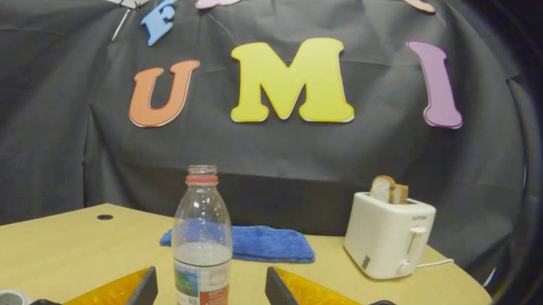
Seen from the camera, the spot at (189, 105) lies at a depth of 70.6 cm.
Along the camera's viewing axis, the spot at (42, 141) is 60.9 cm out.
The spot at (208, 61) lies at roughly 73.2 cm from the camera.
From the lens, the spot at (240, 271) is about 35.7 cm away.
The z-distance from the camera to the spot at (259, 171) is 61.0 cm.
